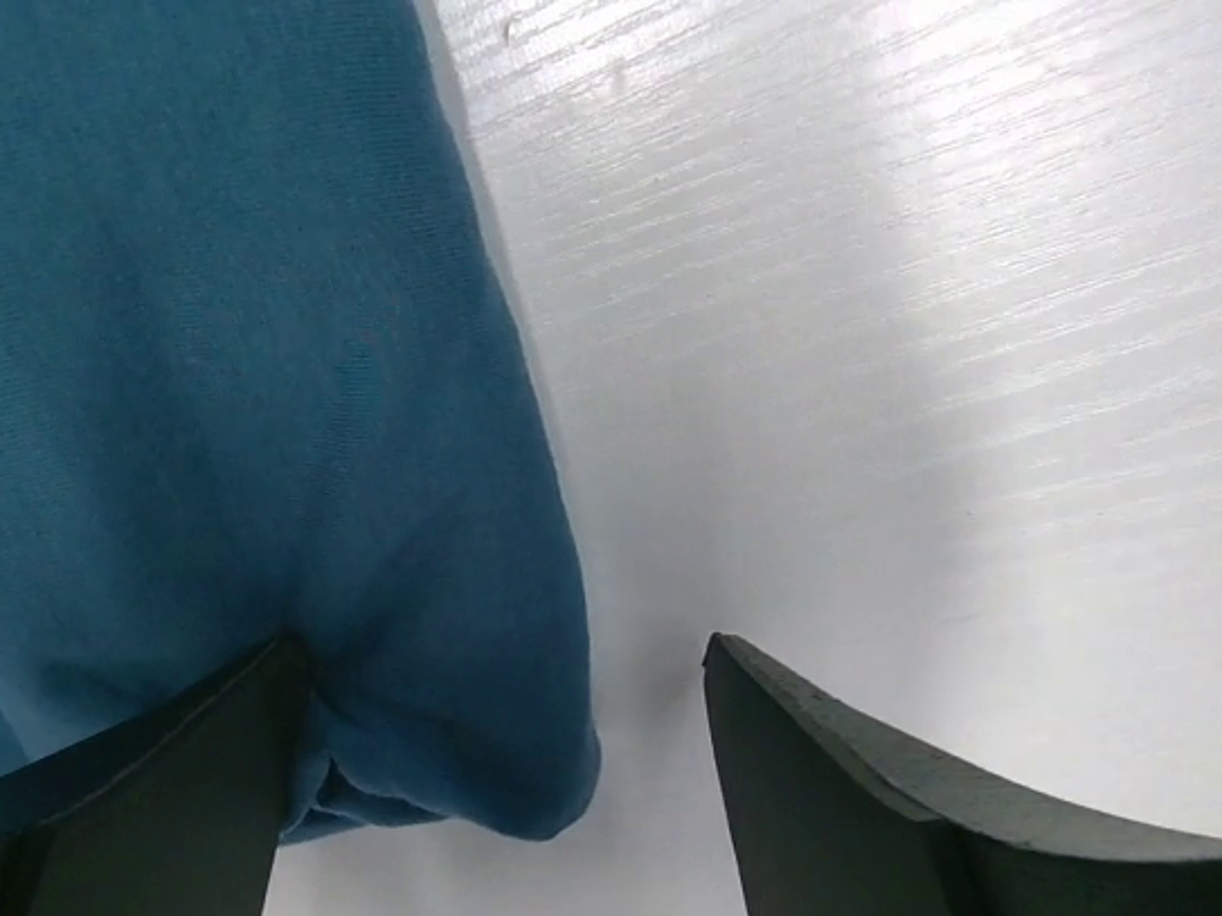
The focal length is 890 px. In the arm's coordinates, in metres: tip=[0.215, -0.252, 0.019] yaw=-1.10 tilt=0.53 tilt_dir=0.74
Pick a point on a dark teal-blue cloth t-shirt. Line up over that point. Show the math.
Dark teal-blue cloth t-shirt: at (127, 338)
Spot straight below the gripper: (494, 661)
Error right in the image ≈ -0.051 m
Error up in the image ≈ 0.054 m
Image right, in the arm's axes = (cos(yaw), sin(yaw)) = (cos(-1.10), sin(-1.10)) = (0.454, -0.891)
Image up, in the arm's axes = (-sin(yaw), cos(yaw)) = (0.891, 0.454)
Move = error right × image right + error up × image up = -0.051 × (0.454, -0.891) + 0.054 × (0.891, 0.454) = (0.025, 0.070) m
Goal = tip + move = (0.215, -0.252) + (0.025, 0.070) = (0.240, -0.182) m
Length of the move = √(0.025² + 0.070²) = 0.074 m
Already lined up (within 0.02 m)? 0.074 ≥ 0.02, so no
